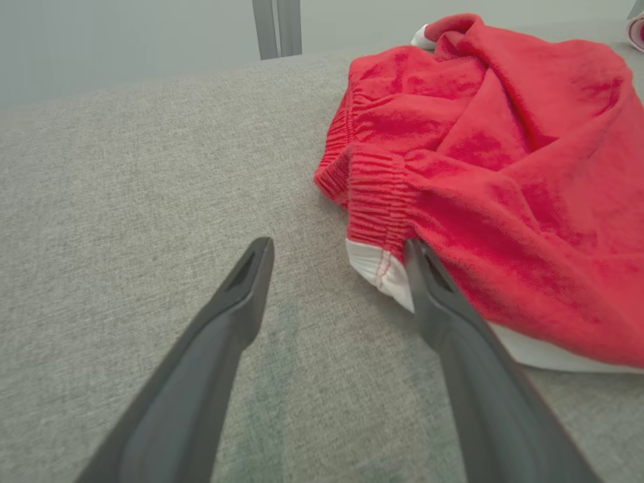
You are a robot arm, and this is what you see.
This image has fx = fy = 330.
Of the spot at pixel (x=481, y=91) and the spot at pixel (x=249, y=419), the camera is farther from the spot at pixel (x=481, y=91).
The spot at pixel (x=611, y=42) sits 0.331 metres from the camera.
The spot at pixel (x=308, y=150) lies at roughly 0.192 metres from the camera.
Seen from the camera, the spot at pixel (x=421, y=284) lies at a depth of 0.087 metres.
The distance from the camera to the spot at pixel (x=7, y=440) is 0.103 metres.
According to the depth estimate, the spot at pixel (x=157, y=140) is 0.201 metres from the camera.
